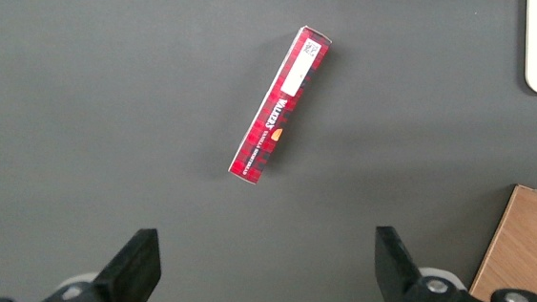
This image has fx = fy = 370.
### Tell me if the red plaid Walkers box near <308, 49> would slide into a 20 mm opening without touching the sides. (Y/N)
N

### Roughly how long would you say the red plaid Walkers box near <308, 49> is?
219 mm

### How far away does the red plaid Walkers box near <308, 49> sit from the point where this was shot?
458 mm

